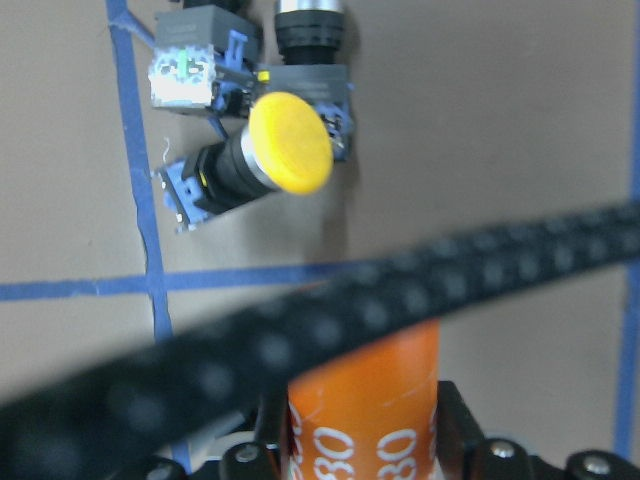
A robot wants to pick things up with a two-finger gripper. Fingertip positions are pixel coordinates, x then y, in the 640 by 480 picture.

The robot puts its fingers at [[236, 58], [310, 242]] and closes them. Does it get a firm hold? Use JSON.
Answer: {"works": true}

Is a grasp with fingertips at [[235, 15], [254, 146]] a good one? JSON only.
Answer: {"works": false, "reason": "finger_hits_object"}

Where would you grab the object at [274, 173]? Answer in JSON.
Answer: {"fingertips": [[259, 86], [282, 210]]}

